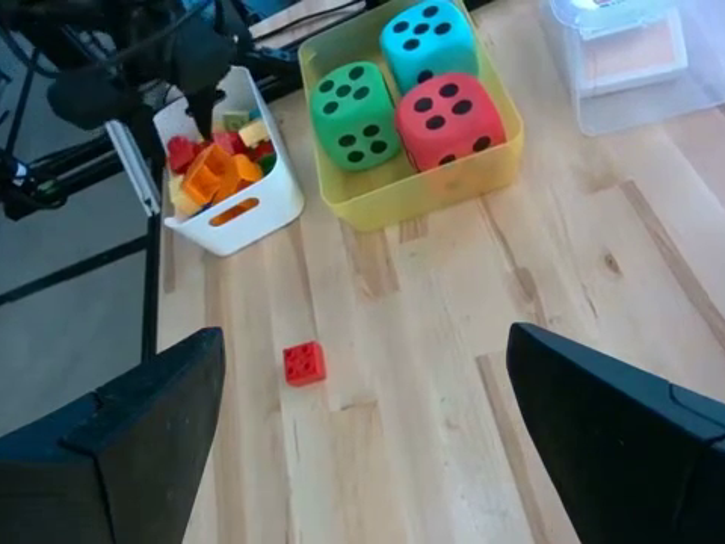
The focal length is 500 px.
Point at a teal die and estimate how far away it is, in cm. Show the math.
Position in the image: (426, 37)
Edge pixels: (384, 54), (471, 34)
Apparent size = sqrt((471 - 384)^2 + (54 - 34)^2) = 89 px
Physical size ≈ 8.5 cm
Depth = focal length * physical size / apparent size = 500 * 8.5 / 89 = 47.8 cm
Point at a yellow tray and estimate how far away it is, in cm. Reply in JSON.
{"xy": [382, 195], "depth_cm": 45.4}
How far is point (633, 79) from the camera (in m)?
0.447
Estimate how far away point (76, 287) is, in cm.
194.8
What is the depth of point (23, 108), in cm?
293.6
